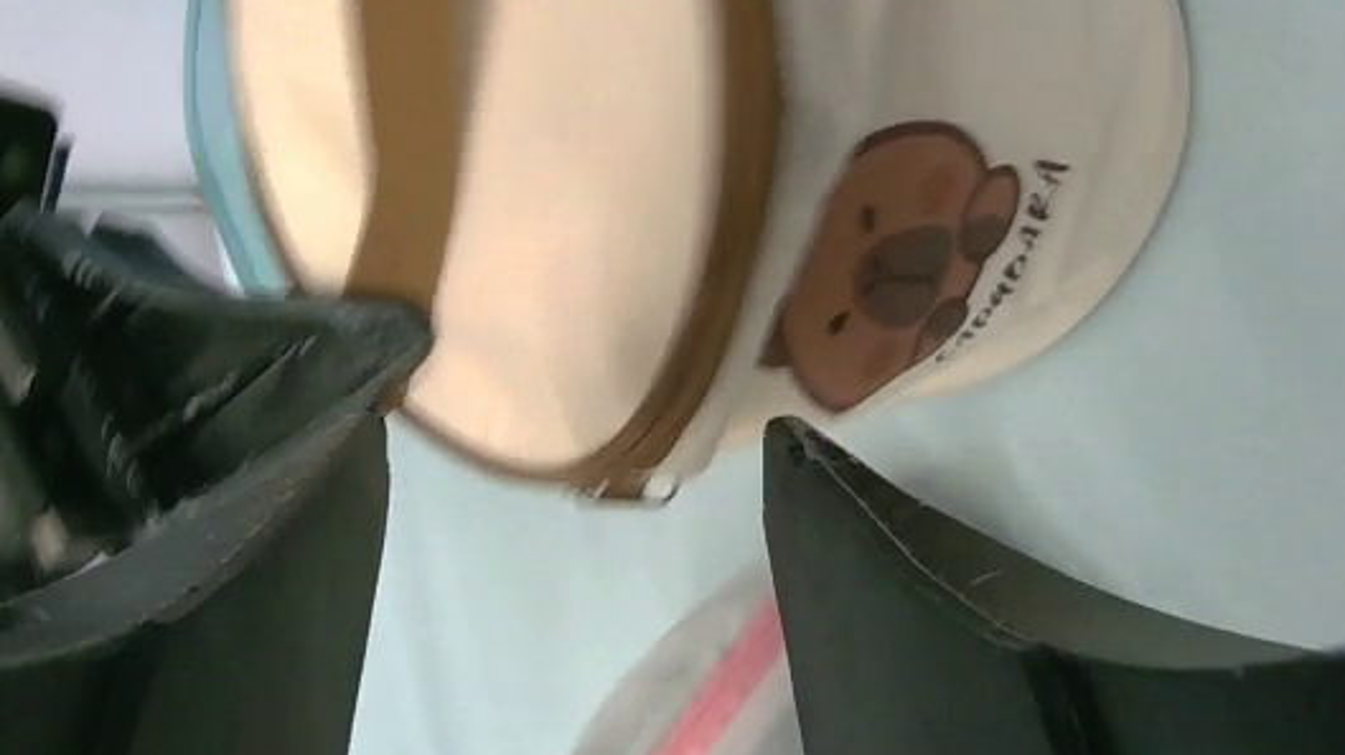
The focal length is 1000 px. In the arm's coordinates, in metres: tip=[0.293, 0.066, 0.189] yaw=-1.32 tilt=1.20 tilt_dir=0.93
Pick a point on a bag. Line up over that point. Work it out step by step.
Bag: at (570, 85)
Where the gripper would land: (1199, 352)
Offset right in the image ≈ -0.034 m
Offset up in the image ≈ 0.057 m
Image right, in the arm's axes = (cos(yaw), sin(yaw)) = (cos(-1.32), sin(-1.32)) = (0.248, -0.969)
Image up, in the arm's axes = (-sin(yaw), cos(yaw)) = (0.969, 0.248)
Move = offset right * image right + offset up * image up = -0.034 * (0.248, -0.969) + 0.057 * (0.969, 0.248) = (0.047, 0.047) m
New position = tip + move = (0.293, 0.066) + (0.047, 0.047) = (0.340, 0.113) m
Distance to move = sqrt(0.047^2 + 0.047^2) = 0.066 m
Lined up before the move (within 0.02 m)? 0.066 >= 0.02, so no
